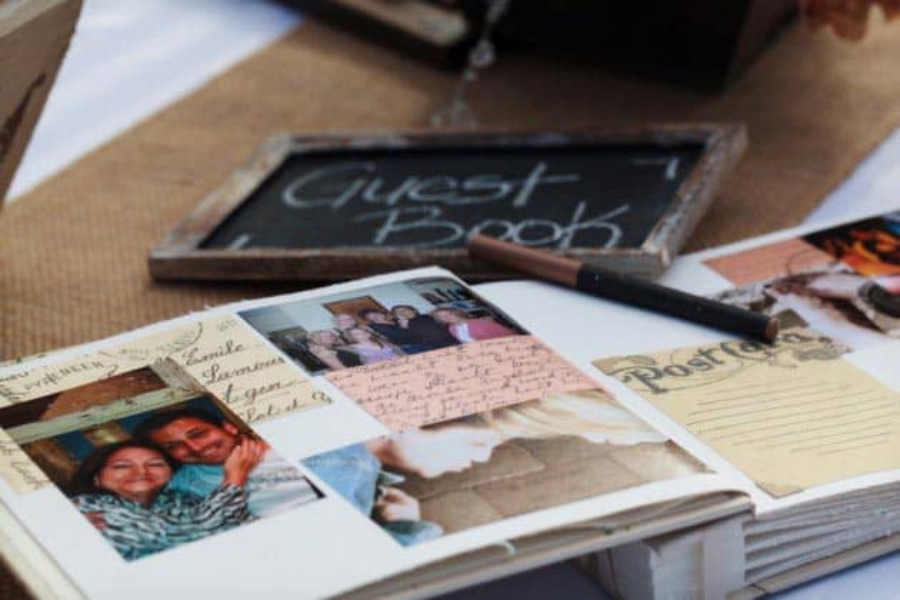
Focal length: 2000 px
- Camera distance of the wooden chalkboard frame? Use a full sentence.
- Relative to the camera, the wooden chalkboard frame sits at a depth of 839 mm.
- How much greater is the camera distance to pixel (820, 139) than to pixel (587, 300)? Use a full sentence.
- The camera's distance to pixel (820, 139) is greater than its distance to pixel (587, 300) by 246 mm.
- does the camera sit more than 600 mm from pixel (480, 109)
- yep
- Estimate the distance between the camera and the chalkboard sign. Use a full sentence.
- From the viewpoint of this photo, the chalkboard sign is 906 mm away.
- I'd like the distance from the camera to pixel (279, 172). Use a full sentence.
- Pixel (279, 172) lies at roughly 966 mm from the camera.
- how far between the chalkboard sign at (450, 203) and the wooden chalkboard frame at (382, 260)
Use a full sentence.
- The segment joining the chalkboard sign at (450, 203) and the wooden chalkboard frame at (382, 260) has a length of 77 mm.
